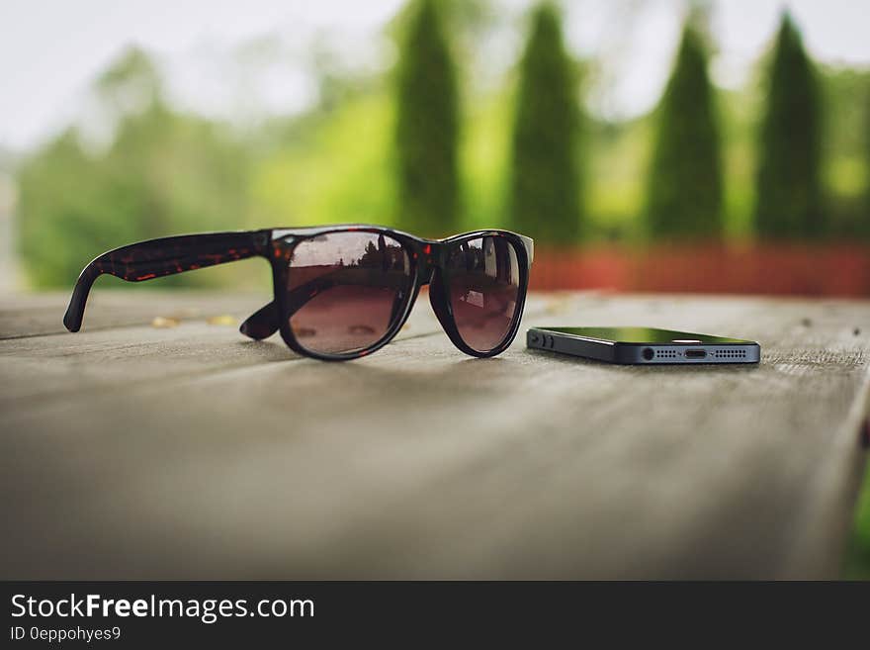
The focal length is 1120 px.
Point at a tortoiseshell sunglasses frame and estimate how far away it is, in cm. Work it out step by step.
Location: (281, 256)
Opposite edges: (87, 268), (526, 288)
Size in the image = sqrt((526 - 87)**2 + (288 - 268)**2) = 439 px
True size ~ 16.7 cm
Depth = focal length * true size / size in the image = 1120 * 16.7 / 439 = 42.6 cm
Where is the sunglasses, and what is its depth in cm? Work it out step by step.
Location: (348, 285)
Opposite edges: (83, 273), (526, 289)
Size in the image = sqrt((526 - 83)**2 + (289 - 273)**2) = 443 px
True size ~ 17.3 cm
Depth = focal length * true size / size in the image = 1120 * 17.3 / 443 = 43.7 cm
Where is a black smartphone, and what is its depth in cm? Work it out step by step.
Location: (643, 345)
Opposite edges: (526, 337), (759, 351)
Size in the image = sqrt((759 - 526)**2 + (351 - 337)**2) = 233 px
True size ~ 8.7 cm
Depth = focal length * true size / size in the image = 1120 * 8.7 / 233 = 41.8 cm
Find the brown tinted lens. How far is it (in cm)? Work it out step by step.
Location: (346, 290)
Opposite edges: (296, 336), (398, 242)
Size in the image = sqrt((398 - 296)**2 + (336 - 242)**2) = 139 px
True size ~ 5.4 cm
Depth = focal length * true size / size in the image = 1120 * 5.4 / 139 = 43.5 cm
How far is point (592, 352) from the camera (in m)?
0.422
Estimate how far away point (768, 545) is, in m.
0.255
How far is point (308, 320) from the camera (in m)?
0.418
